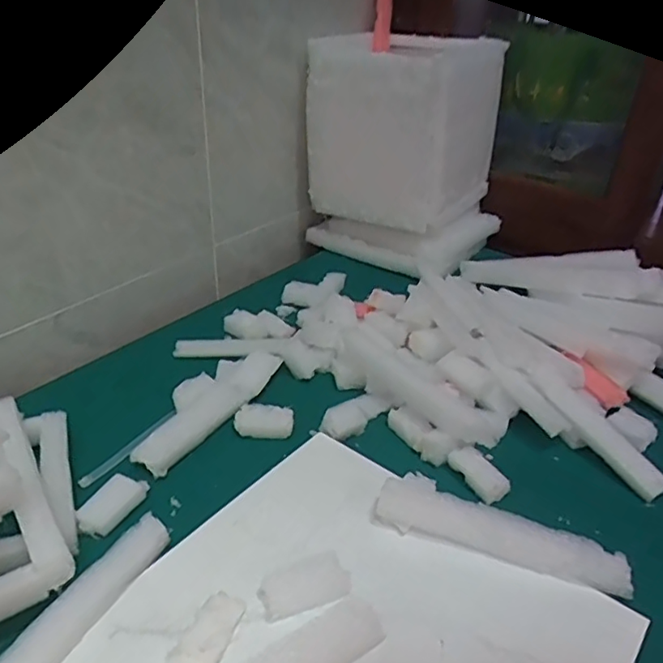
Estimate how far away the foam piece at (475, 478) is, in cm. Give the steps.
Edge pixels: (453, 449), (502, 498)
True span ≈ 6.2 cm
Apparent span = sqrt((502 - 453)^2 + (498 - 449)^2) = 69 px
Focal length ≈ 590 px
Depth = focal length * true span / apparent span = 590 * 6.2 / 69 = 53.0 cm
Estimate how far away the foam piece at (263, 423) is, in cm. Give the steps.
Edge pixels: (233, 418), (294, 425)
True span ≈ 5.9 cm
Apparent span = sqrt((294 - 233)^2 + (425 - 418)^2) = 61 px
Depth = focal length * true span / apparent span = 590 * 5.9 / 61 = 57.1 cm
